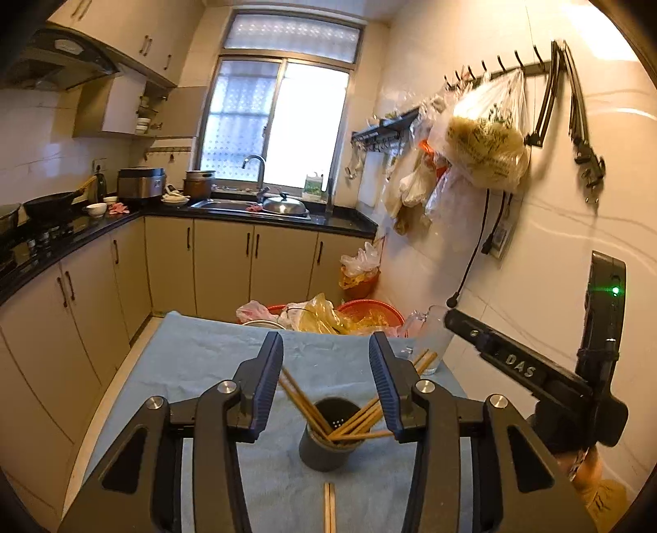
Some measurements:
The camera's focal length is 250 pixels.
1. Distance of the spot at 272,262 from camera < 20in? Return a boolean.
False
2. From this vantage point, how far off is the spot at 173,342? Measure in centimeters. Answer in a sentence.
Seen from the camera, the spot at 173,342 lies at a depth of 45.3cm.
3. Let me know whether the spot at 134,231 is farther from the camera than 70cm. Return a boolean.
True
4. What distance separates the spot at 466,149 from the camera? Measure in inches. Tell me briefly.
The depth of the spot at 466,149 is 18.4in.
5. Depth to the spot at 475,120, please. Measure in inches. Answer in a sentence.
The camera sees the spot at 475,120 at a depth of 16.3in.
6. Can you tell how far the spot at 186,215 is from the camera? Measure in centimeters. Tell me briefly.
The spot at 186,215 lies at roughly 126.0cm from the camera.
